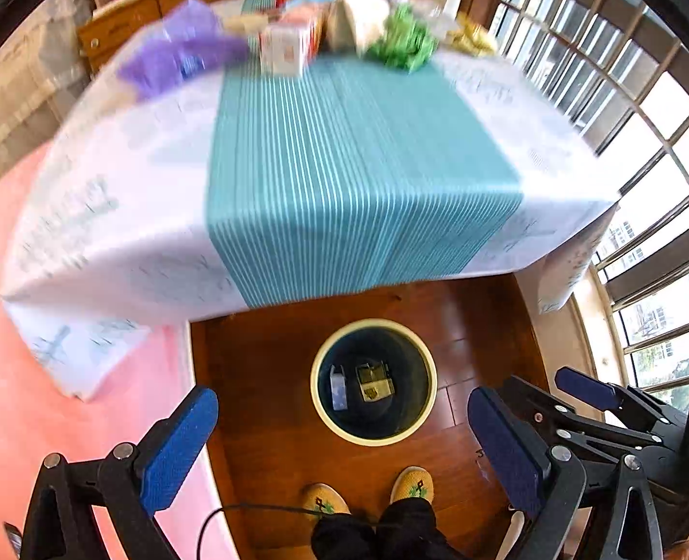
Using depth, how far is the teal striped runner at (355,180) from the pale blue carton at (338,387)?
roughly 62.6 centimetres

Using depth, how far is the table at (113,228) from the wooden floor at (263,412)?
roughly 65.9 centimetres

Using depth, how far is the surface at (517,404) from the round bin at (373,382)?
roughly 62.3 centimetres

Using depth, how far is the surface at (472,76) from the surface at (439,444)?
roughly 81.7 centimetres

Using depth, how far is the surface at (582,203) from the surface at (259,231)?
roughly 29.4 centimetres

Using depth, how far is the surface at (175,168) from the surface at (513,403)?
roughly 25.8 centimetres

